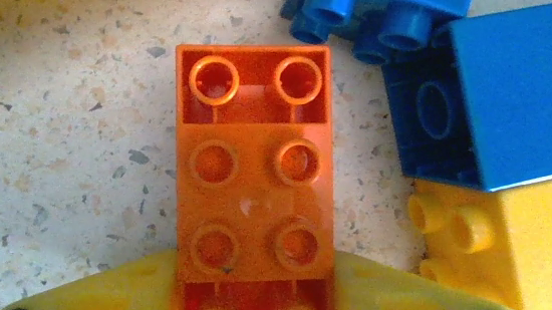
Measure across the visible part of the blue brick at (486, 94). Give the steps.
Actual span ≈ 3.1 cm
Edge pixels: (473, 18), (502, 188)
Apparent span = √((502 − 473)² + (188 − 18)²) = 172 px
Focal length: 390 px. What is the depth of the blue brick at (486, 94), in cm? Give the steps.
Distance from the camera = focal length × actual span ÷ apparent span = 390 × 3.1 ÷ 172 = 7.0 cm
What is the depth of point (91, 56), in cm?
9.6
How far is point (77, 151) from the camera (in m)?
0.095
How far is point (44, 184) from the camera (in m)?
0.094
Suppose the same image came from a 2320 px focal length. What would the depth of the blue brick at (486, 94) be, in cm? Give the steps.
Distance from the camera = focal length × actual span ÷ apparent span = 2320 × 3.1 ÷ 172 = 41.8 cm
